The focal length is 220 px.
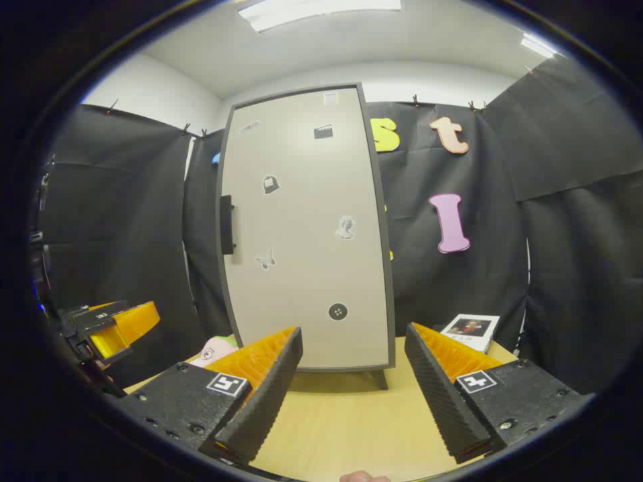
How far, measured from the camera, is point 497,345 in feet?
1.571

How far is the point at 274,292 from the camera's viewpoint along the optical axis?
44.0 cm

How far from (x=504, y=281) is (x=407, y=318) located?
0.500 meters

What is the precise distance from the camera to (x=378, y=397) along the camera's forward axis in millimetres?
431

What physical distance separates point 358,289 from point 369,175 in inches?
10.22

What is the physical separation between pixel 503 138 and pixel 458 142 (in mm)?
235

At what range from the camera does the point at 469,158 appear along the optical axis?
0.750 m

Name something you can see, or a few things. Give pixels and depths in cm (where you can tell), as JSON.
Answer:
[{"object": "pale card", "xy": [216, 349], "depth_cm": 61.4}, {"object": "cabinet", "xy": [313, 227], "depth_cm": 42.7}, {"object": "handle", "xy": [226, 224], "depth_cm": 43.9}, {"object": "tabletop", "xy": [346, 415]}, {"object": "box", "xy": [471, 330], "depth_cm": 48.5}]

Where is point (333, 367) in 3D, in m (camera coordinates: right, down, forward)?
(0.018, 0.331, 0.413)

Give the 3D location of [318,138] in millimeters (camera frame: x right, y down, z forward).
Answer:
(-13, -262, 435)

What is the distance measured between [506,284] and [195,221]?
65.46 inches

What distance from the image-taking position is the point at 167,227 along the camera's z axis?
97.2 cm

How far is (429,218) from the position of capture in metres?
0.823

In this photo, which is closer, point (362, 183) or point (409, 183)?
point (362, 183)

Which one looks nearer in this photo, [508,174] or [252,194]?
[252,194]

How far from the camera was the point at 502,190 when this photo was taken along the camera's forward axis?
664 mm

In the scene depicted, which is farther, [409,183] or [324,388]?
[409,183]

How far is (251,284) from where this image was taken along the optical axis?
451 mm
